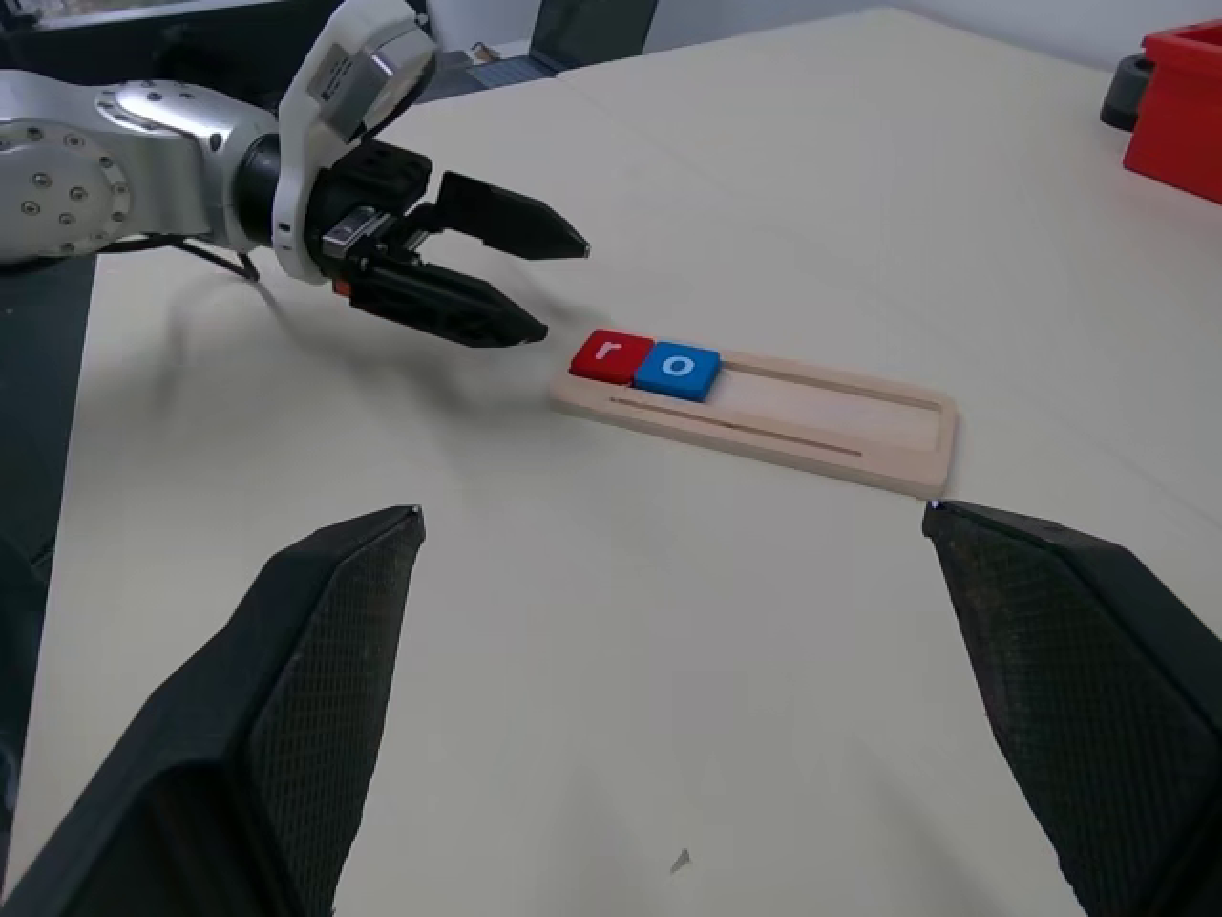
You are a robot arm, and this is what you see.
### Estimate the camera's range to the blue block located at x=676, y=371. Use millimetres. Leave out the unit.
328

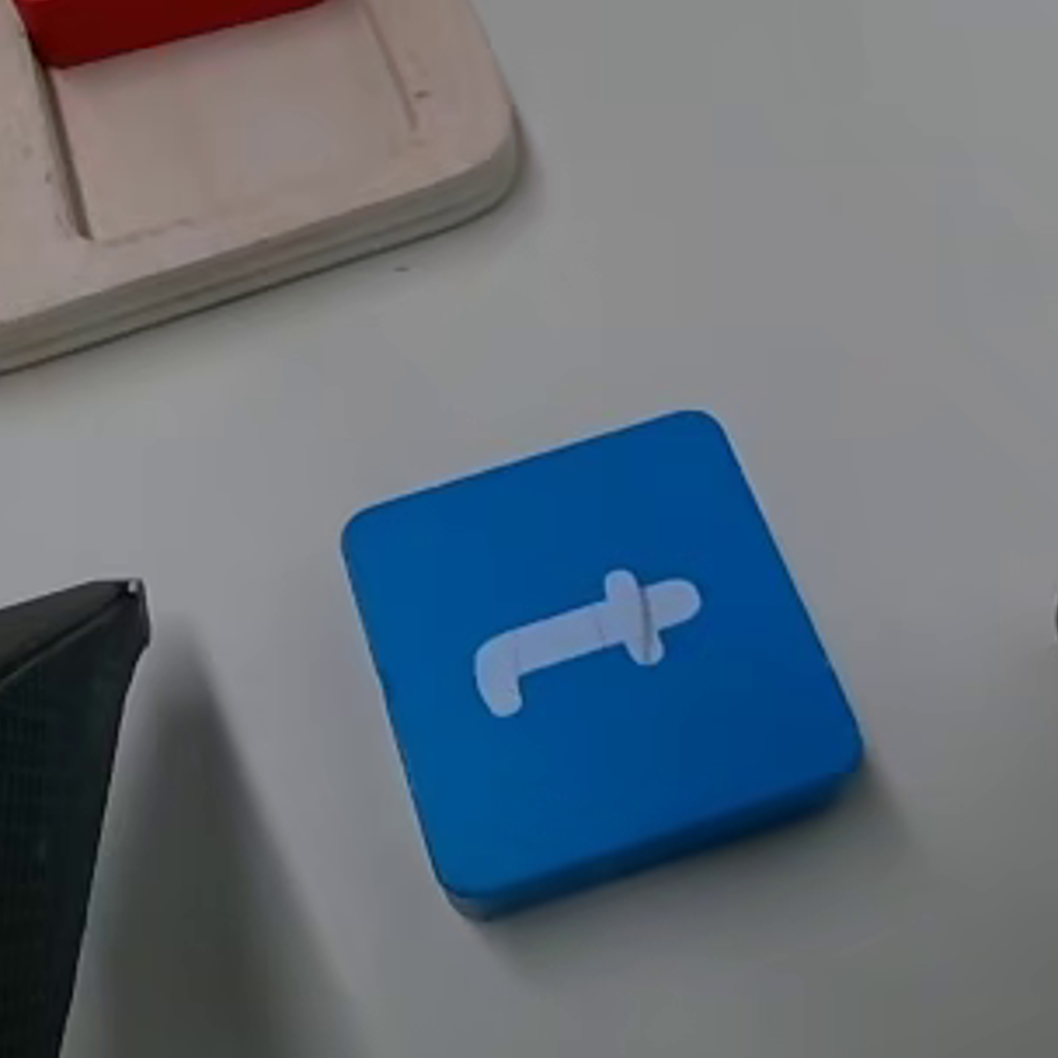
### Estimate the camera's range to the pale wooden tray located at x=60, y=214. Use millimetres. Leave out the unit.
131

